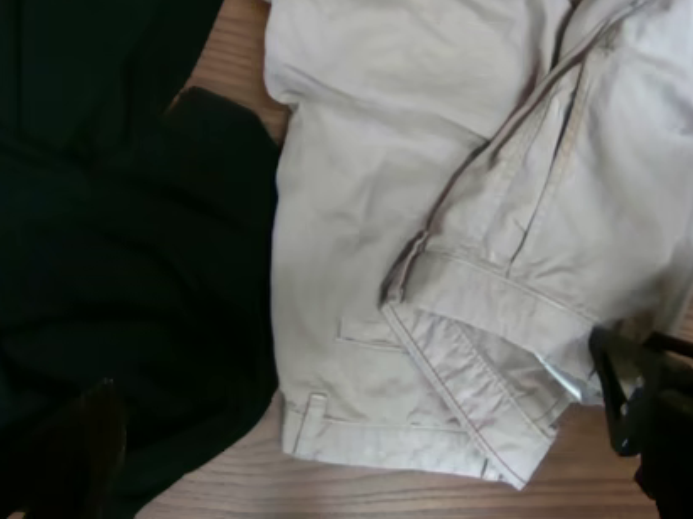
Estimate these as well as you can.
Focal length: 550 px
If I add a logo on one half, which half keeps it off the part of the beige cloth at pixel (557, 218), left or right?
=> Left
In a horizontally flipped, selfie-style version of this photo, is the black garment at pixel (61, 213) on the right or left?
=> Right
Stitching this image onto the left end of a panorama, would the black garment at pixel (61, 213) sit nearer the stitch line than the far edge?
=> No
